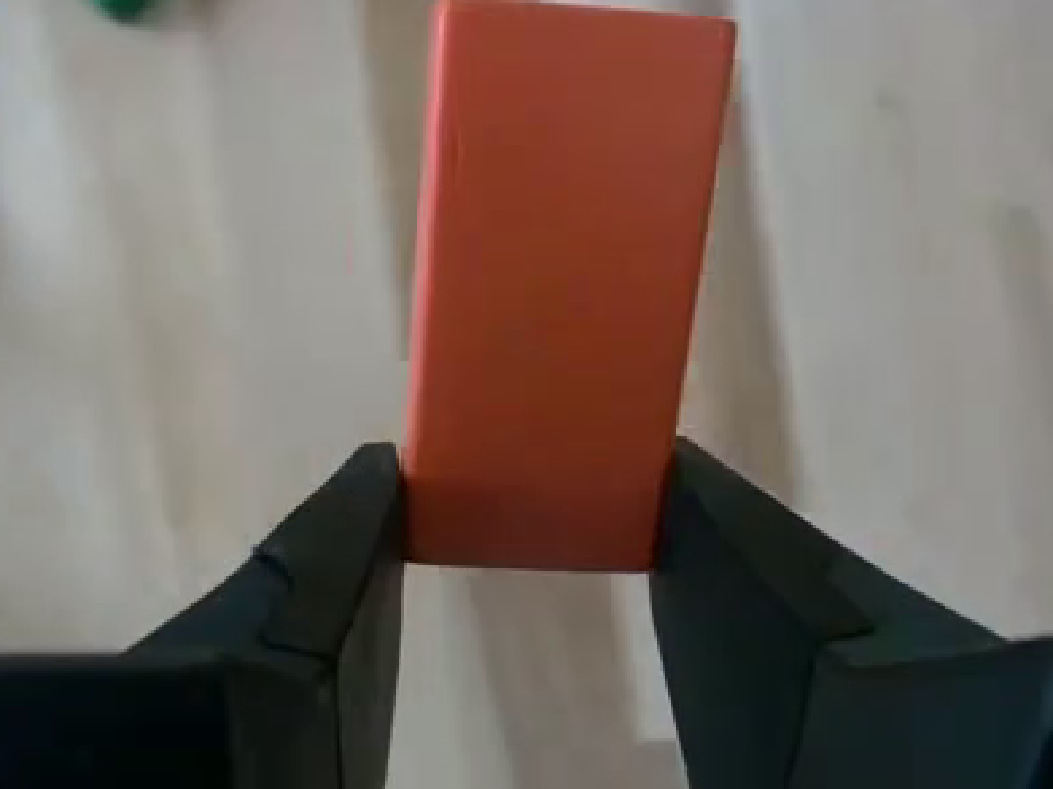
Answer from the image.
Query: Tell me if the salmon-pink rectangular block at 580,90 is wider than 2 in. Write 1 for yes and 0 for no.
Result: 0
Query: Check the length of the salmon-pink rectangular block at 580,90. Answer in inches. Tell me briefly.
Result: Taking its longest dimension, the salmon-pink rectangular block at 580,90 measures about 2.3 in.
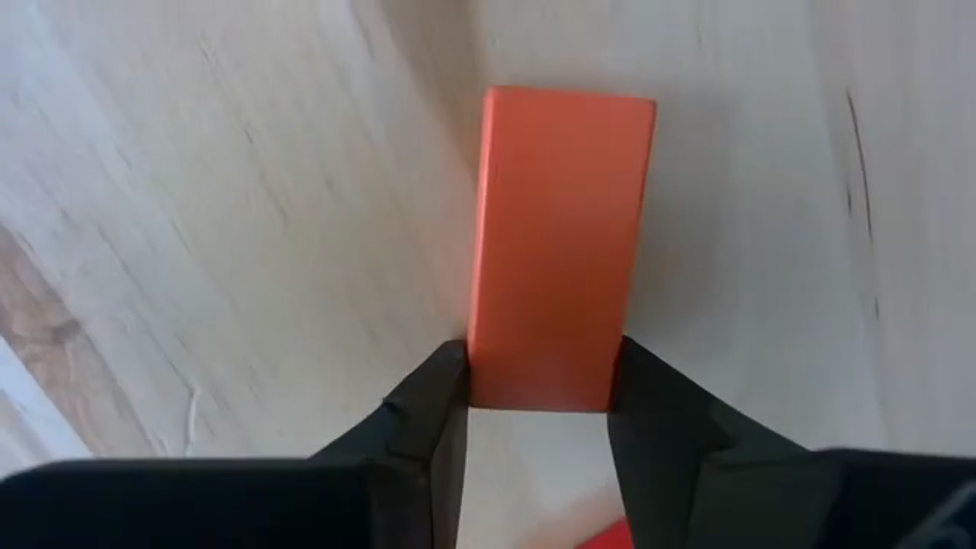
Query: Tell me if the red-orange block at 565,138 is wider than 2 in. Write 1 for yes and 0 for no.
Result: 0
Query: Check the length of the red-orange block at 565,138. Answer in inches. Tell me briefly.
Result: Taking its longest dimension, the red-orange block at 565,138 measures about 2.2 in.
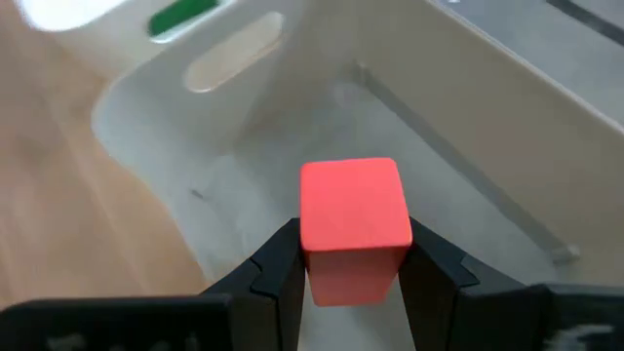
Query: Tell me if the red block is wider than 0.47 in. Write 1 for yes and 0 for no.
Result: 1
